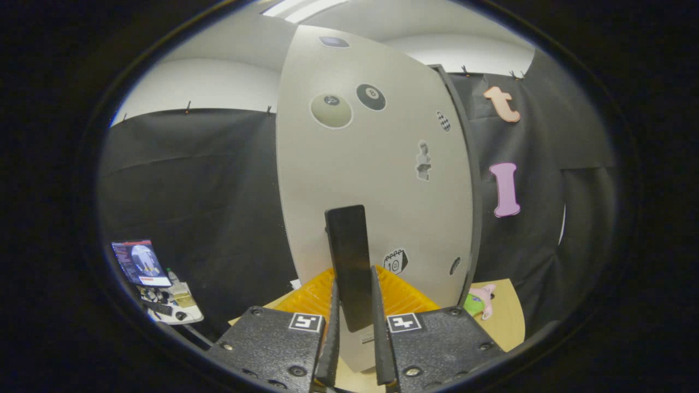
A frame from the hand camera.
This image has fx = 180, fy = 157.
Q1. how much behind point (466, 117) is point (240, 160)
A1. 65.3cm farther.

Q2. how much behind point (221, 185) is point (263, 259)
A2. 14.7cm farther.

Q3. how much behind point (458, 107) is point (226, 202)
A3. 58.1cm farther.

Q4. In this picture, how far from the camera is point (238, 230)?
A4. It's roughly 91.2cm from the lens.

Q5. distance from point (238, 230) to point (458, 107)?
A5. Approximately 123.9cm.

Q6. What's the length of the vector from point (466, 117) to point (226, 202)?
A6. Best guess: 121.3cm.

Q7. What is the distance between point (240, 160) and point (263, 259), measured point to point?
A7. 77.1cm or so.

